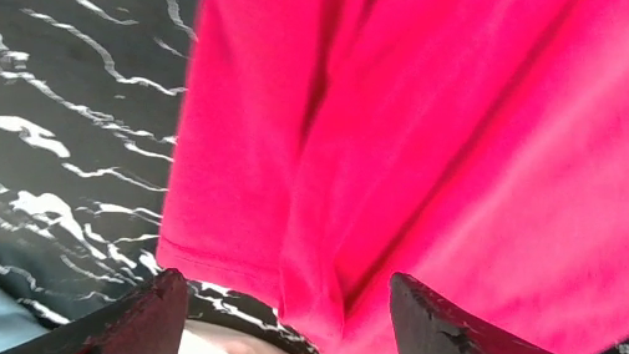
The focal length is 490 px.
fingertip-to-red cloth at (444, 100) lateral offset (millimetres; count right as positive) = +49
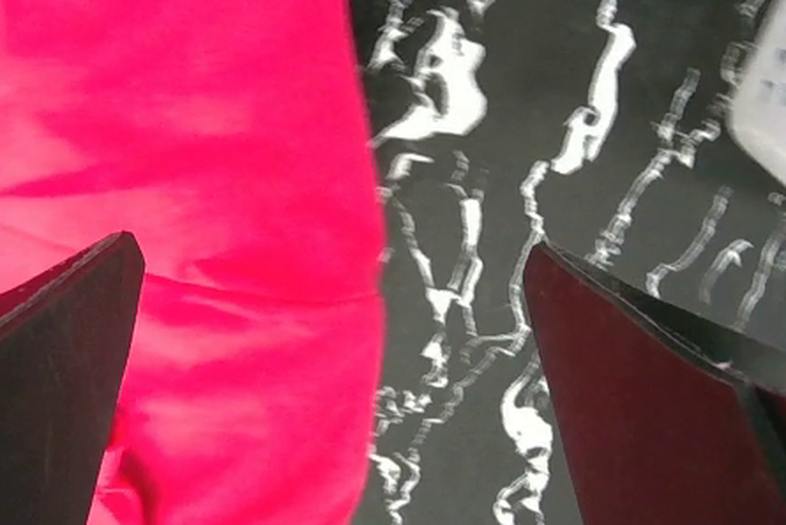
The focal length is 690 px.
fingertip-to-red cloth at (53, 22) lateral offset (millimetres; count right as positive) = -75
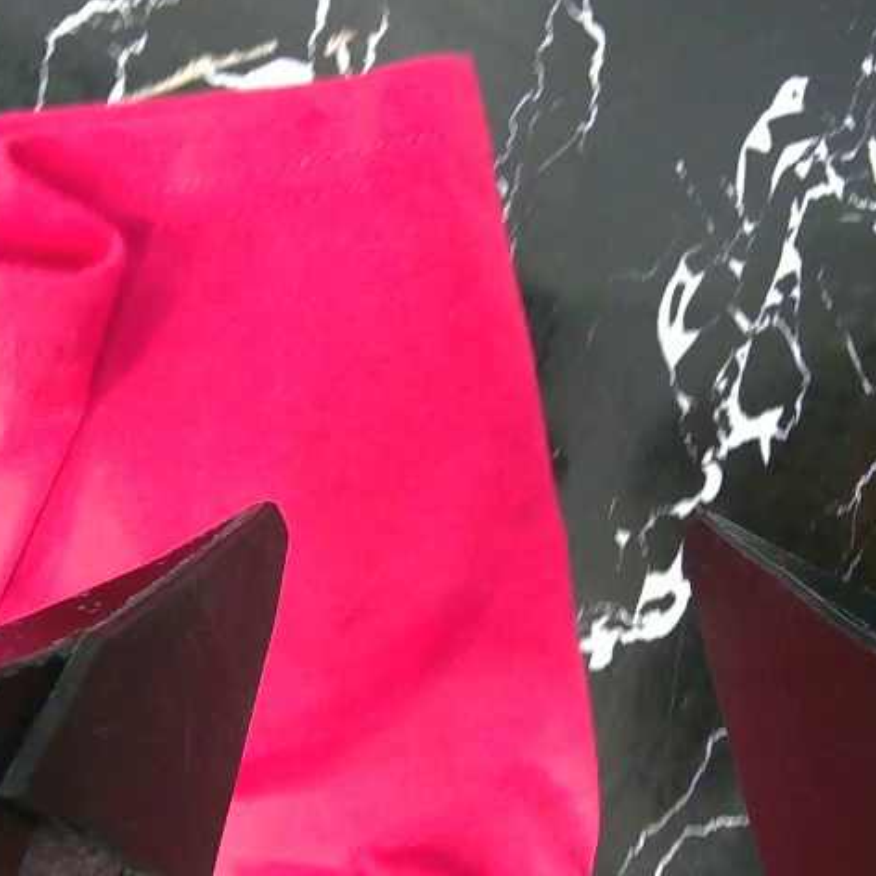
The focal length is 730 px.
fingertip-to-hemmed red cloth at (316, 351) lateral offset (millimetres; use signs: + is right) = -34
